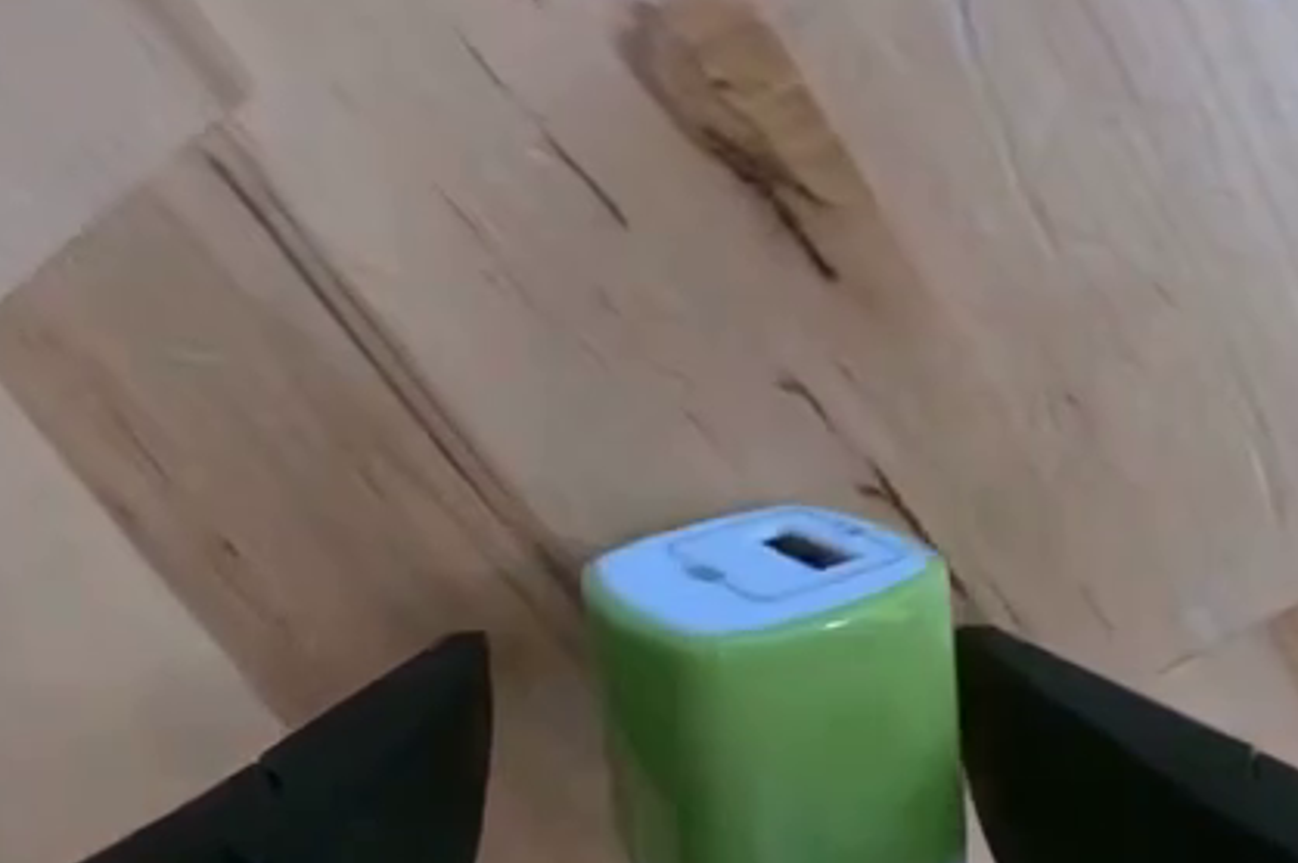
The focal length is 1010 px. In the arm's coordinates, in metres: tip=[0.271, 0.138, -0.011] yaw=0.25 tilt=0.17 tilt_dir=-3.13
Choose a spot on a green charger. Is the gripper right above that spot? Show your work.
Green charger: at (784, 749)
Going straight down, the gripper lands at: (747, 671)
Gap right in the image ≈ 0.005 m
Gap up in the image ≈ 0.006 m, ignoring height (the point only appears below the landing spot because of the viewpoint)
Image right, in the arm's axes = (cos(yaw), sin(yaw)) = (cos(0.25), sin(0.25)) = (0.969, 0.247)
Image up, in the arm's axes = (-sin(yaw), cos(yaw)) = (-0.247, 0.969)
Move = gap right × image right + gap up × image up = 0.005 × (0.969, 0.247) + 0.006 × (-0.247, 0.969) = (0.003, 0.007) m
New position = tip + move = (0.271, 0.138) + (0.003, 0.007) = (0.274, 0.145) m
Length of the move = √(0.003² + 0.007²) = 0.008 m
Lined up (within 0.02 m)? 0.008 < 0.02, so yes
